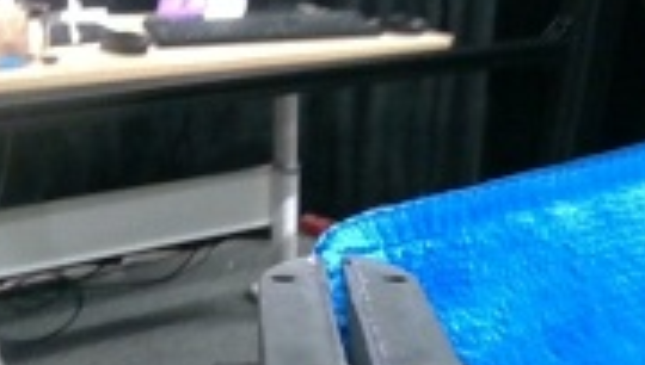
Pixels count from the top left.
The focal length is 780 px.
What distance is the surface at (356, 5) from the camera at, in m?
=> 2.35 metres
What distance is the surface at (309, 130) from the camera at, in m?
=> 2.38 metres
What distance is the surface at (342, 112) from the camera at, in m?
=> 2.42 metres
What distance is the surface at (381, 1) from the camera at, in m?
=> 2.41 metres
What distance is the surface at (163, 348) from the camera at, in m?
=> 1.78 metres
